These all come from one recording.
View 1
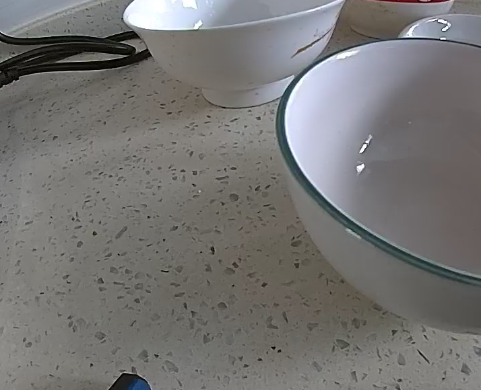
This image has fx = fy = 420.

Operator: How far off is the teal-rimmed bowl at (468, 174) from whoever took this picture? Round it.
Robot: 0.14 meters
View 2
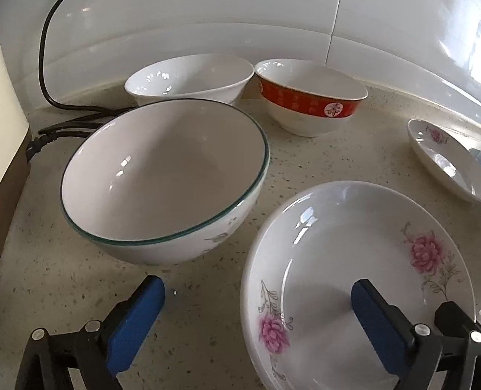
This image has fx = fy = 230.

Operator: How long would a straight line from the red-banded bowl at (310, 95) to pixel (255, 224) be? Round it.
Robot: 0.10 meters
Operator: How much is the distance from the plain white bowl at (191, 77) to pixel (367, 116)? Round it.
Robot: 0.22 meters
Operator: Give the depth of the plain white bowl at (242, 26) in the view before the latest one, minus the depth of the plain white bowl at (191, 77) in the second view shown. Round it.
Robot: -0.06 meters
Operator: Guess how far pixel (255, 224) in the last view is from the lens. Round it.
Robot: 0.14 meters
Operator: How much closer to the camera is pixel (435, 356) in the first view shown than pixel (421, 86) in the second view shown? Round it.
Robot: 0.15 meters
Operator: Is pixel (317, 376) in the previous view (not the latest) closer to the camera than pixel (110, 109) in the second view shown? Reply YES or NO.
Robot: YES
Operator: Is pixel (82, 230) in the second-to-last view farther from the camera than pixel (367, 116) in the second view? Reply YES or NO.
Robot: NO
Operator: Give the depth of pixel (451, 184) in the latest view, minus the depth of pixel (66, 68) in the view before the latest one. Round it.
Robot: -0.12 meters
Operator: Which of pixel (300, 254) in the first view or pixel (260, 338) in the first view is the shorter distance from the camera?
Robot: Pixel (260, 338) in the first view
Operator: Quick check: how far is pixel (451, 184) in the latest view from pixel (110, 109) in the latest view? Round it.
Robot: 0.39 meters
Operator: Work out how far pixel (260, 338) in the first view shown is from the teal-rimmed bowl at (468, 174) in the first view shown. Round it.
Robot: 0.10 meters
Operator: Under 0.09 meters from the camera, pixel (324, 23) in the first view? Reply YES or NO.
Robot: NO
